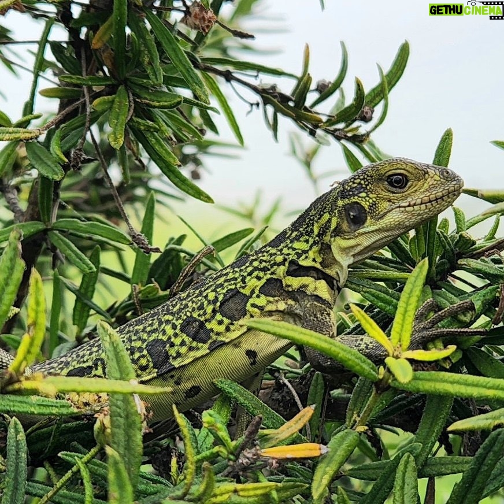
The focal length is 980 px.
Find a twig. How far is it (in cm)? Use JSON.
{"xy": [119, 203], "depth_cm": 40.9}
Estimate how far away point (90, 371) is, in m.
0.420
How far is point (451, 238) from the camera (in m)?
0.354
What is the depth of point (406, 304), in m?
0.281
